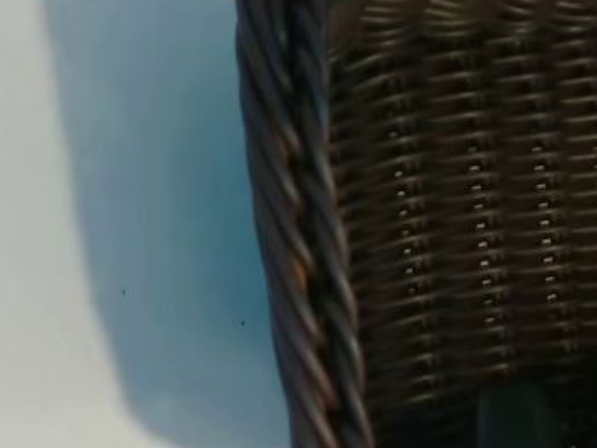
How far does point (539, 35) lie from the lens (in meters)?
0.230

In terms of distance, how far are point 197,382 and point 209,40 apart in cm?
8.5

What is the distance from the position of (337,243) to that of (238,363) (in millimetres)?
80

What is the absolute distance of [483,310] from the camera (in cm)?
24.3

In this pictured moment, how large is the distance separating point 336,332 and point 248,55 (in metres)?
0.052

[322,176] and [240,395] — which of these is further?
[240,395]

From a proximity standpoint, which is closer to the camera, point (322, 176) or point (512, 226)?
point (322, 176)

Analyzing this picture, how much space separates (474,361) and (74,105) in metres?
0.125

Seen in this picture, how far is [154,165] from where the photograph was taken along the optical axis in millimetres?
219

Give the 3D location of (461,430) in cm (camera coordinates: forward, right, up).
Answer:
(24.6, 4.5, -5.6)

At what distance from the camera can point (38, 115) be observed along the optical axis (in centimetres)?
21.0

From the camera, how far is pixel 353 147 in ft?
0.738

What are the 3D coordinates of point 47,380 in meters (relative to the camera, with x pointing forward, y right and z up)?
(0.217, -0.058, -0.036)

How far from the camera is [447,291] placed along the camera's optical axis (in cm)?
23.9

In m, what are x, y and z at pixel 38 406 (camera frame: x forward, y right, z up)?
(0.218, -0.060, -0.042)

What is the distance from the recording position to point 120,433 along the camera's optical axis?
0.224 m

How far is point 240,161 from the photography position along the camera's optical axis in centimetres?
22.6

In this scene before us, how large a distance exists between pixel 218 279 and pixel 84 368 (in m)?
0.037

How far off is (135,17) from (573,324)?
0.480ft

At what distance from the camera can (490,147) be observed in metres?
0.236
